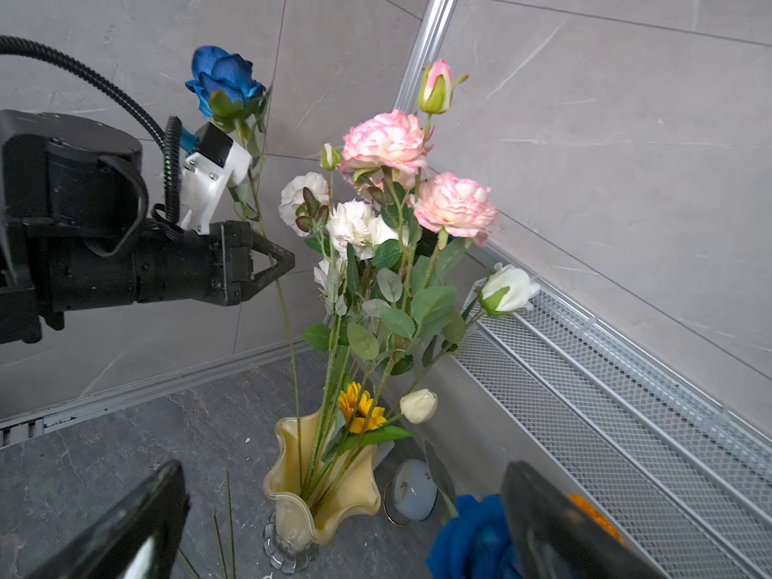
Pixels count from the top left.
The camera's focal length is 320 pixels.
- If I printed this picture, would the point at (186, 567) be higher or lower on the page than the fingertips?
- The point at (186, 567) is lower in the picture.
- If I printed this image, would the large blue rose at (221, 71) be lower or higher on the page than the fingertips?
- In the image, the large blue rose at (221, 71) appears higher than the fingertips.
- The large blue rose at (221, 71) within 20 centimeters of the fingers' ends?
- No
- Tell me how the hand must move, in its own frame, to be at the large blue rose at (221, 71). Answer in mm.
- Move the gripper 113 millimeters left, 121 millimeters up and 262 millimeters forward.
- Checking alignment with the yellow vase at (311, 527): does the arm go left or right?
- Pretty sure it's left.
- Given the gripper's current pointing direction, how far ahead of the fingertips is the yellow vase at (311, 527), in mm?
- The yellow vase at (311, 527): 136 millimeters.
